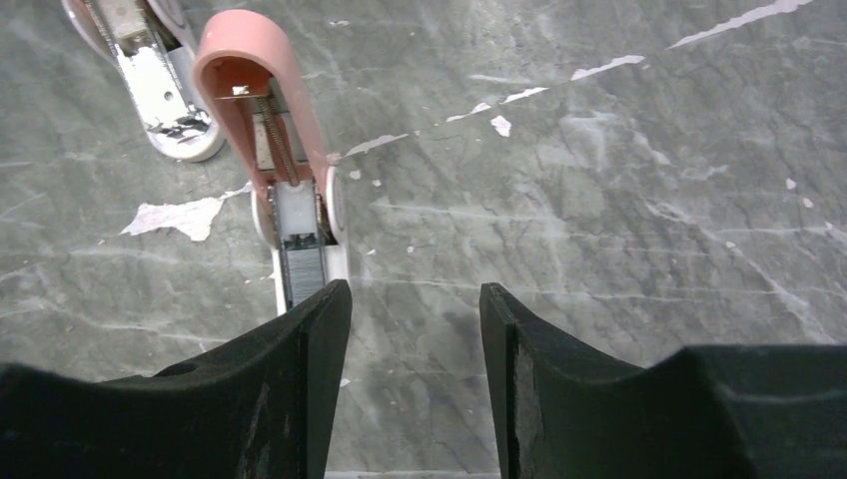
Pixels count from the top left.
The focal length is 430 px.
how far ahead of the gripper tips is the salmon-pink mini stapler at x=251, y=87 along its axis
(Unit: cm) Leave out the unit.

1.4

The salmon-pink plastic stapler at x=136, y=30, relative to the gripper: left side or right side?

left

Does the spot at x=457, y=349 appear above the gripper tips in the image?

no

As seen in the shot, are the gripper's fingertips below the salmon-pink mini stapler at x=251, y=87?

yes

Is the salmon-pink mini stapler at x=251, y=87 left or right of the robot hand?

left

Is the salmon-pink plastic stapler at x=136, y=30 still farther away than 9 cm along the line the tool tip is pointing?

no

